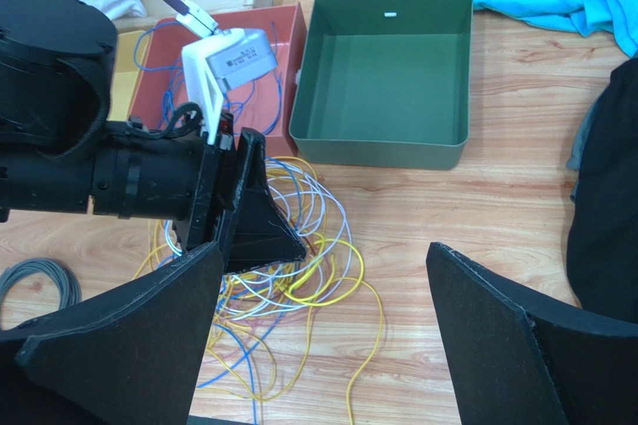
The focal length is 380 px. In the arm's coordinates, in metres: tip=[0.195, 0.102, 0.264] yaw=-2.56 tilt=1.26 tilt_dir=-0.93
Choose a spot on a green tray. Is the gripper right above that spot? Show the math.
Green tray: at (380, 110)
Spot straight below the gripper: (368, 319)
Error right in the image ≈ 0.026 m
Error up in the image ≈ 0.243 m
Image right, in the arm's axes = (cos(yaw), sin(yaw)) = (cos(-2.56), sin(-2.56)) = (-0.836, -0.549)
Image up, in the arm's axes = (-sin(yaw), cos(yaw)) = (0.549, -0.836)
Move = error right × image right + error up × image up = 0.026 × (-0.836, -0.549) + 0.243 × (0.549, -0.836) = (0.112, -0.217) m
New position = tip + move = (0.195, 0.102) + (0.112, -0.217) = (0.307, -0.115) m
Distance to move = √(0.112² + (-0.217)²) = 0.244 m
Lined up (within 0.02 m)? 0.244 ≥ 0.02, so no
